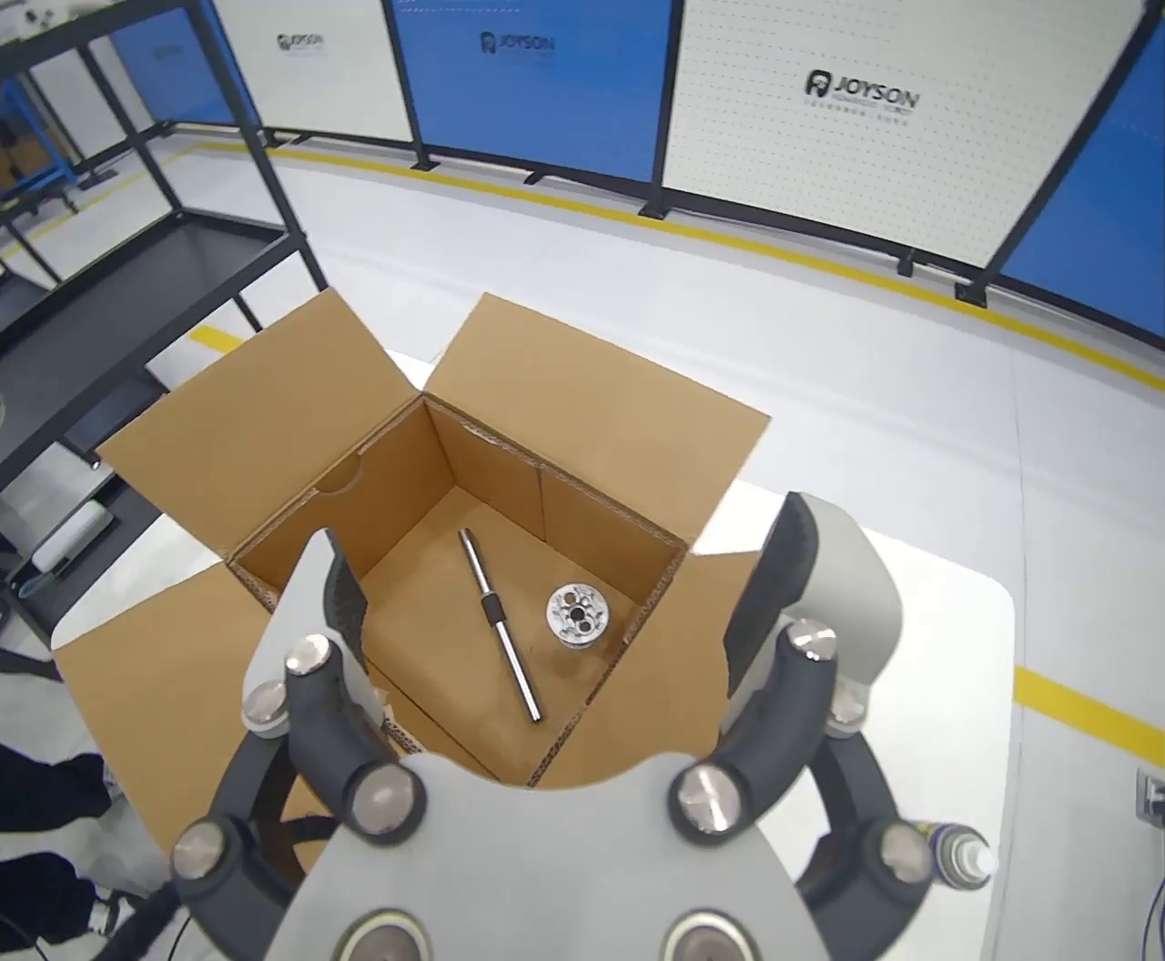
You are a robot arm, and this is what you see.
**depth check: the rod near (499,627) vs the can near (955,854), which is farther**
the rod

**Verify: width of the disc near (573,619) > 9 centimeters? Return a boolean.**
false

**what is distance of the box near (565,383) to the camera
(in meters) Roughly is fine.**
approximately 0.39 meters

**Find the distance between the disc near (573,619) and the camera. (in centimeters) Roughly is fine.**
approximately 41 centimeters

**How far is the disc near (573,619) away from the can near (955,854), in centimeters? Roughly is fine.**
approximately 33 centimeters

